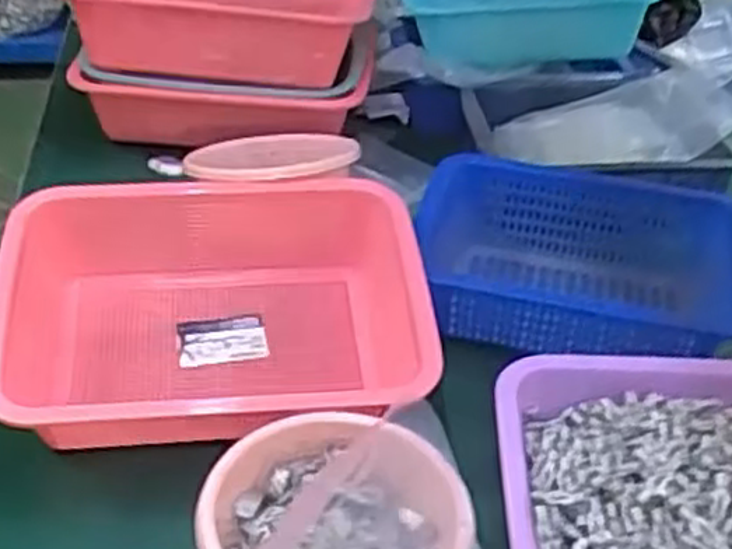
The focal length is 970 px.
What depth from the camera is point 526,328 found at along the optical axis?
2.440 ft

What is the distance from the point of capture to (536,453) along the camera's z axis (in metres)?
0.62

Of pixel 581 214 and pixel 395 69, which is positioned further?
pixel 395 69

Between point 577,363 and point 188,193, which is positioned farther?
point 188,193

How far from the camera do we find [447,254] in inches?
34.45

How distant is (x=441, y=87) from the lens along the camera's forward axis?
1.00 meters

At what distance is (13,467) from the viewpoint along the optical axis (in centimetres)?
66.6

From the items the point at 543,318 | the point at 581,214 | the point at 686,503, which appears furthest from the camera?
the point at 581,214

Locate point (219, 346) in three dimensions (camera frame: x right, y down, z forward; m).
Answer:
(-0.112, 0.055, 0.733)

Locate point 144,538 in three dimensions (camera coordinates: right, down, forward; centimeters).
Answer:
(-14.1, 16.9, 61.6)

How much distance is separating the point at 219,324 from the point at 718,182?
474 millimetres

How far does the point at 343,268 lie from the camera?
791 millimetres

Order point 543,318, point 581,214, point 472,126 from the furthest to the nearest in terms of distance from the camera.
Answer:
point 472,126 > point 581,214 > point 543,318

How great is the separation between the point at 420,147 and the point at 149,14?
312 millimetres

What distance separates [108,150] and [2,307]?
386 mm

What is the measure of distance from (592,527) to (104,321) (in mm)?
398

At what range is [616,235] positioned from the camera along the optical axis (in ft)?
2.80

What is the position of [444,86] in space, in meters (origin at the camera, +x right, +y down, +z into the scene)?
(0.080, -0.192, 0.992)

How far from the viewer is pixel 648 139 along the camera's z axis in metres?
0.95

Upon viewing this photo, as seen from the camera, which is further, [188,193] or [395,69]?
[395,69]

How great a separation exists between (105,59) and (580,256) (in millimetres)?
505

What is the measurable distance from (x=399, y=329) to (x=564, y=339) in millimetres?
134

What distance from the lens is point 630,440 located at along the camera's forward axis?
0.61 m
